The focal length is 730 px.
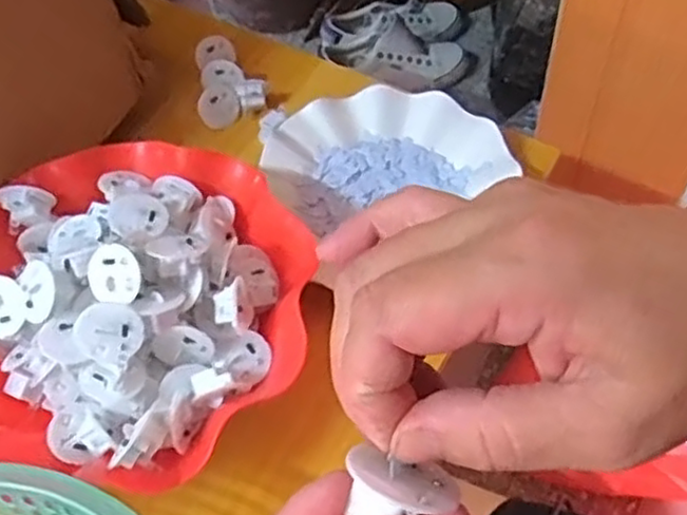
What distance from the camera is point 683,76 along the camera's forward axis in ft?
2.13

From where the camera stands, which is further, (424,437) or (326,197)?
(326,197)

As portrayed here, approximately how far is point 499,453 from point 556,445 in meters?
0.01

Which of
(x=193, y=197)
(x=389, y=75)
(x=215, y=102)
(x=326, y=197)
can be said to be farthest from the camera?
(x=389, y=75)

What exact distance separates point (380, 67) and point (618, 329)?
1.05 metres

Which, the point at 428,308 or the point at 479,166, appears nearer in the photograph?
the point at 428,308

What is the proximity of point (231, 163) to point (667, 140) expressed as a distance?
460mm

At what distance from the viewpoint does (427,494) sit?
0.632 feet

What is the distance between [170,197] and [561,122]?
0.45 m

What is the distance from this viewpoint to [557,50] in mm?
680

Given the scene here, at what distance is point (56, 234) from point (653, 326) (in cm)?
38.1

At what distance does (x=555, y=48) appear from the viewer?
0.68 meters

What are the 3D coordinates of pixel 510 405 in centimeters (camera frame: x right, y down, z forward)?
(4.2, 3.8, 17.9)

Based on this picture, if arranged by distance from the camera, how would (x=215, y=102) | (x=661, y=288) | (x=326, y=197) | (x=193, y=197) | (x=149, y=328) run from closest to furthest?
1. (x=661, y=288)
2. (x=149, y=328)
3. (x=193, y=197)
4. (x=326, y=197)
5. (x=215, y=102)

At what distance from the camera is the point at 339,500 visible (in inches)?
7.62

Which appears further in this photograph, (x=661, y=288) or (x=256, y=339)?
(x=256, y=339)

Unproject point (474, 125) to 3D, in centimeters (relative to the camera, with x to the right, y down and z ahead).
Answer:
(9.8, -9.9, 53.8)

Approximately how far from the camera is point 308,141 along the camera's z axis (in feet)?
1.80

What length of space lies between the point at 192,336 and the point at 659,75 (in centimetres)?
50.1

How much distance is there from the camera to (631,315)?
16.7 cm

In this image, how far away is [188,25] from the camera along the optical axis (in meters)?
0.65

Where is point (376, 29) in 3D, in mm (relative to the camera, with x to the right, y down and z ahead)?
(56, -373, 1198)

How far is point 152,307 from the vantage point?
1.281 ft
